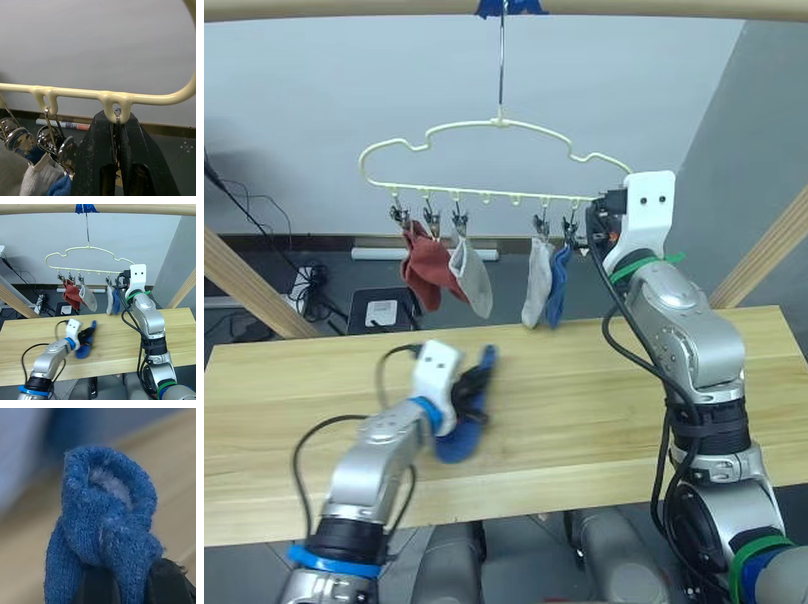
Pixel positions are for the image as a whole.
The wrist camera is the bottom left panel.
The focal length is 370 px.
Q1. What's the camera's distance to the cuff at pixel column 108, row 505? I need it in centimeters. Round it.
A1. 9 centimeters

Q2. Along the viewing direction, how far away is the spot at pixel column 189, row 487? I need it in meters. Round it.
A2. 0.26 meters

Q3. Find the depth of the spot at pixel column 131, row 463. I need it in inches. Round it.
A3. 4 inches

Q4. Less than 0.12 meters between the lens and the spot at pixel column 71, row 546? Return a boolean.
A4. true

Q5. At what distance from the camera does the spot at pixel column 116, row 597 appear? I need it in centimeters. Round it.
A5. 7 centimeters

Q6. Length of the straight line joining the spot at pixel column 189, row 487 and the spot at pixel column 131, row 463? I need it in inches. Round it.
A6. 7 inches

